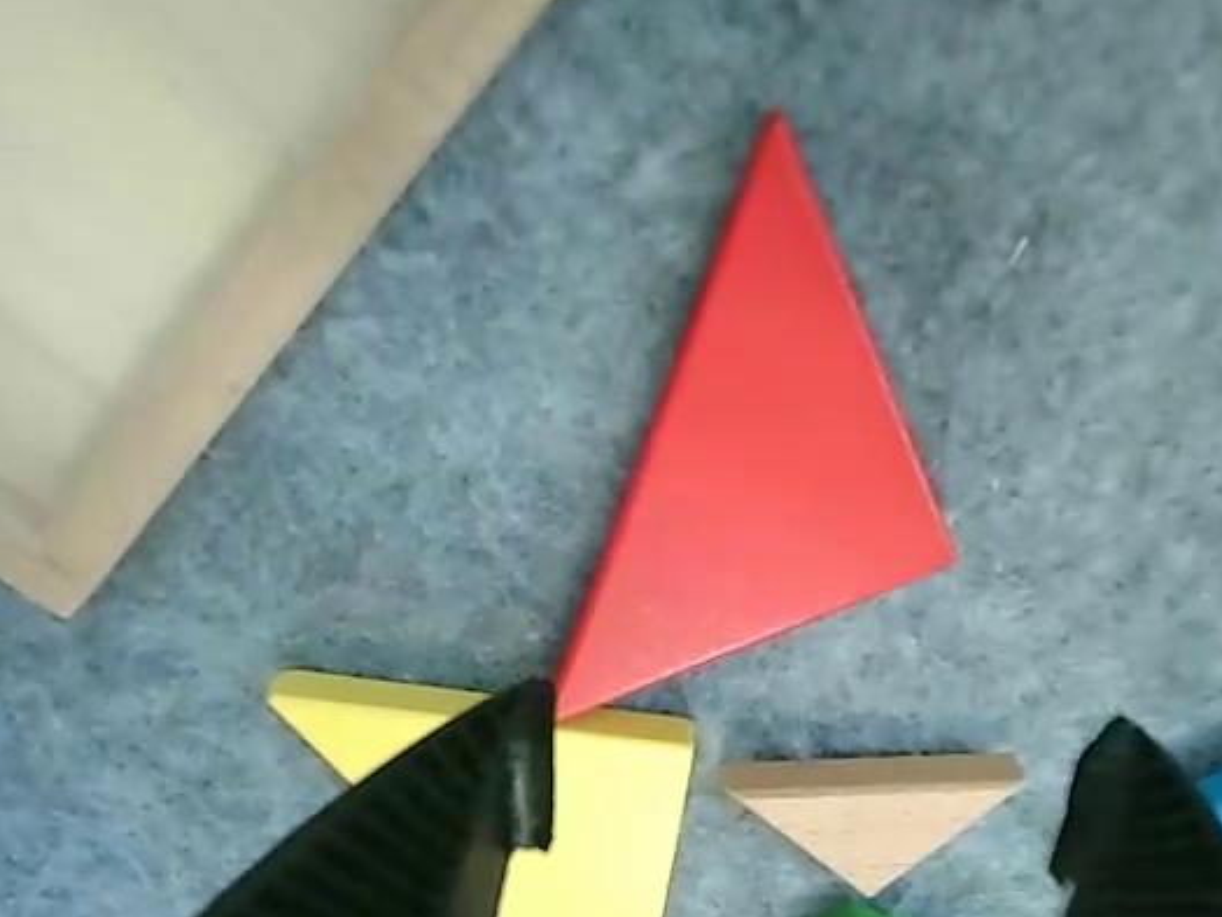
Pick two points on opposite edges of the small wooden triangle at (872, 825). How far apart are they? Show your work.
Actual size ~ 2.4 cm
Edge pixels: (870, 756), (875, 894)
Size in the image = sqrt((875 - 870)**2 + (894 - 756)**2) = 138 px
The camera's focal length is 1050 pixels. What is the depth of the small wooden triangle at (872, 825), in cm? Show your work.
Depth = focal length * actual size / size in the image = 1050 * 2.4 / 138 = 18.3 cm
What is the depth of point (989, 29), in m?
0.137
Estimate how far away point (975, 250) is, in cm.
14.7
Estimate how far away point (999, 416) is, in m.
0.156
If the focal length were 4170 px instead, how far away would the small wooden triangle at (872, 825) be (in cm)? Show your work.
Depth = focal length * actual size / size in the image = 4170 * 2.4 / 138 = 72.5 cm
